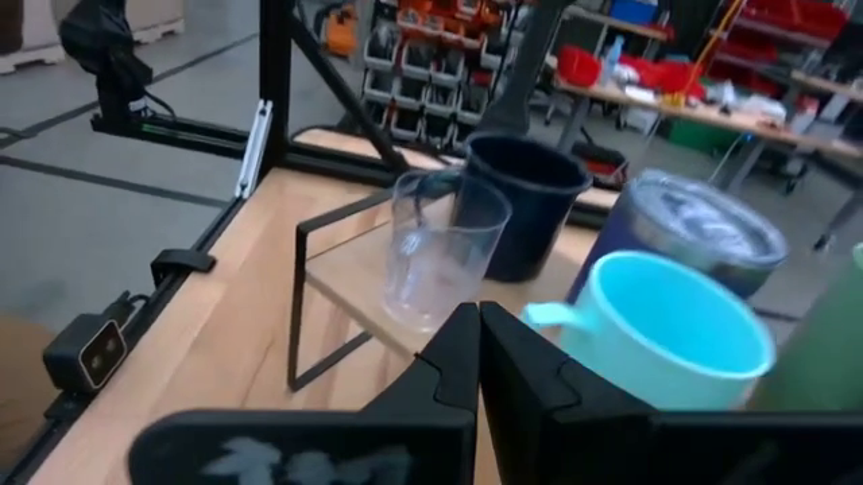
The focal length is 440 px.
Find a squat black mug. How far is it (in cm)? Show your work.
Pixel: (504, 156)
Edge pixels: (517, 280), (531, 141)
Size in pixels = sqrt((531 - 517)^2 + (280 - 141)^2) = 140 px
True size: about 11.2 cm
Distance from the camera = focal length * true size / size in pixels = 440 * 11.2 / 140 = 35.2 cm
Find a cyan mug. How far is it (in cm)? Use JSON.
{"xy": [664, 332], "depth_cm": 25.1}
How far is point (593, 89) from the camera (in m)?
2.21
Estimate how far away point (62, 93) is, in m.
2.69
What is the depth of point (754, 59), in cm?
417.1
